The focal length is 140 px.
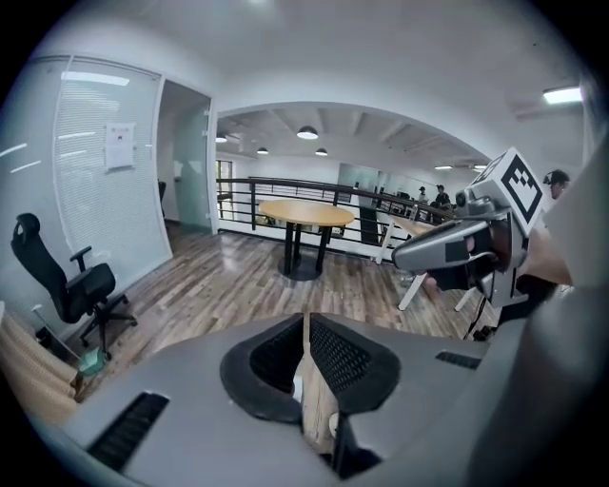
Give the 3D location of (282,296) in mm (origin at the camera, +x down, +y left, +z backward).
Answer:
(516, 226, -1336)

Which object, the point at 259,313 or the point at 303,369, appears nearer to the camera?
the point at 303,369

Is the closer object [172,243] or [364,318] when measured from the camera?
[364,318]

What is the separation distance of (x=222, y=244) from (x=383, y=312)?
7.676 feet

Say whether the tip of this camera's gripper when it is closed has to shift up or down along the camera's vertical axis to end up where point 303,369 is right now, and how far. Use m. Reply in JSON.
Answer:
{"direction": "down", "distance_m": 0.766}

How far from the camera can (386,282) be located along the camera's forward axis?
5.513ft

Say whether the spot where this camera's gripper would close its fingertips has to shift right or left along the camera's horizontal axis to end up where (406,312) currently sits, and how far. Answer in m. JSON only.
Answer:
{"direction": "right", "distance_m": 1.045}

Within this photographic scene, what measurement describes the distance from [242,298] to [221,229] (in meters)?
1.792

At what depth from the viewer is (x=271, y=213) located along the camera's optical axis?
44.90 inches

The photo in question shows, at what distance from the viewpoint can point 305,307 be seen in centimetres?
123.8

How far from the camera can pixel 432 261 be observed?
121 millimetres

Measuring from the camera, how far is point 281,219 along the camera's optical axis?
42.97 inches

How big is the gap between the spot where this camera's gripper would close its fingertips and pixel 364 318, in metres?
1.348

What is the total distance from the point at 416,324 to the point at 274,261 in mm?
1773

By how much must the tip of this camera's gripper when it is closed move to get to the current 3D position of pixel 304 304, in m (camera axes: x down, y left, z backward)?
(0.519, 0.022, -1.160)

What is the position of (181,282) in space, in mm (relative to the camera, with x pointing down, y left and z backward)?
(424, 1352, -1251)

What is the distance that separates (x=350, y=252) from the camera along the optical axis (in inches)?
86.99

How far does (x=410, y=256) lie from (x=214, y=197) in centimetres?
282.0

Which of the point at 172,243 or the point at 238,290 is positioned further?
the point at 172,243

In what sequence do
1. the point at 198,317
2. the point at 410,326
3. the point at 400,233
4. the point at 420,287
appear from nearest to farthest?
the point at 198,317
the point at 410,326
the point at 420,287
the point at 400,233

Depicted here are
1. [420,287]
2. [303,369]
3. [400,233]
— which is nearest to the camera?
[303,369]

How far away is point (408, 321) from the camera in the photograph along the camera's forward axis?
44.50 inches

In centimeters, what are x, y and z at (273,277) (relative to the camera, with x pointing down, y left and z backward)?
(38.4, 35.9, -157.2)

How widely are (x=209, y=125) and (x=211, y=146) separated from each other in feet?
1.148

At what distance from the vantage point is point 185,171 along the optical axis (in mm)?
1992

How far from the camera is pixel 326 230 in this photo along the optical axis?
1.491 m

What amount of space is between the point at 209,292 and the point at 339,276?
1446 mm
